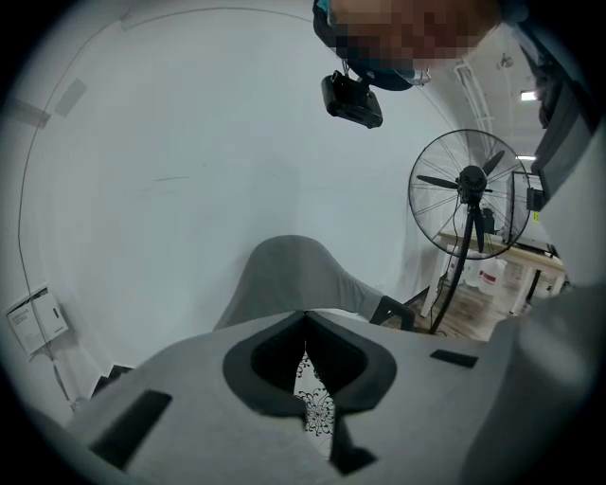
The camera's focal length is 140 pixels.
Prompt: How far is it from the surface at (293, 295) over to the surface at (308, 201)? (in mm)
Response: 364mm

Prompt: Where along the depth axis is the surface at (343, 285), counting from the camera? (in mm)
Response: 492mm

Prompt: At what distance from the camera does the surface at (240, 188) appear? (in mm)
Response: 459mm

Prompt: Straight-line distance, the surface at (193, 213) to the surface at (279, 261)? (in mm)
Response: 340mm

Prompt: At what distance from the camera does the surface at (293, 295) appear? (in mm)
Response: 466mm

